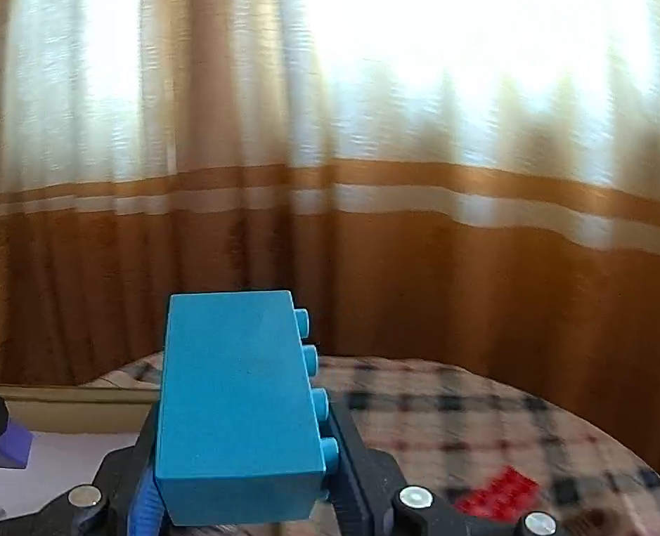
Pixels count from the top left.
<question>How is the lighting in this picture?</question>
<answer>Bright light comes through the curtains from behind, washing out their upper part.</answer>
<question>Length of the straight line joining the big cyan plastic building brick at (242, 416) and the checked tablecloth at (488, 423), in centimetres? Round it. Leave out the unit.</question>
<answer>29</answer>
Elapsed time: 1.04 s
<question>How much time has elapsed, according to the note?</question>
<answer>The elapsed time is 1.04 s.</answer>
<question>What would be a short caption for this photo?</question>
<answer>Gripper holding a toy brick</answer>
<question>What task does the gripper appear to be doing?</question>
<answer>Picking up and moving toy bricks</answer>
